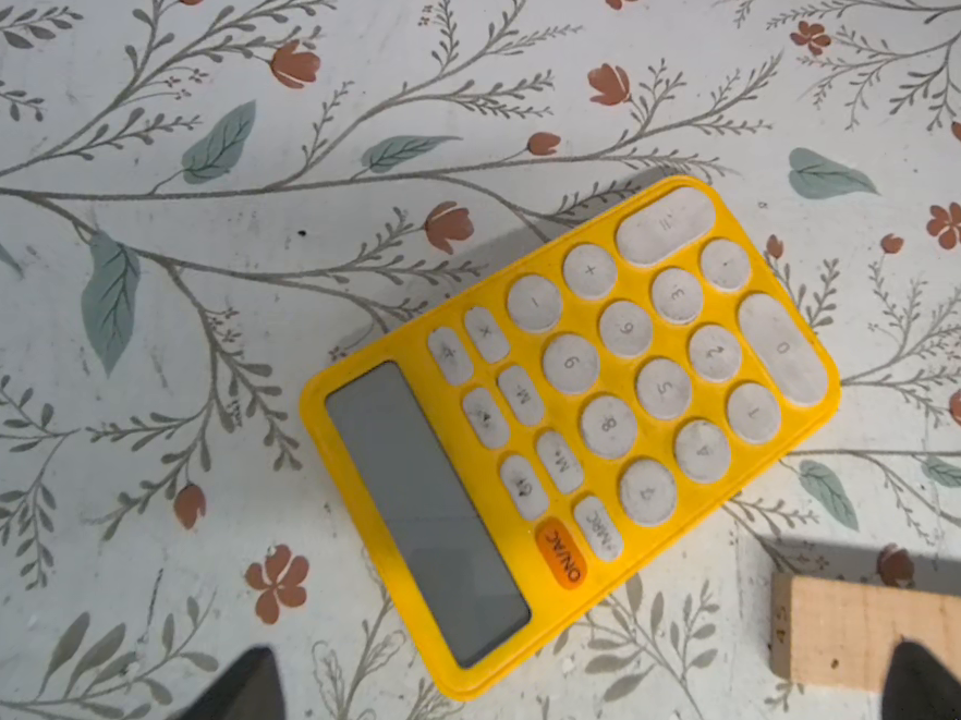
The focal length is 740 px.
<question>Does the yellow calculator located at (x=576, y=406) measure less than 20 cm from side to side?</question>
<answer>Yes.</answer>
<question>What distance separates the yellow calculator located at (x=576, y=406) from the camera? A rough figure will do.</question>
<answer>21 cm.</answer>
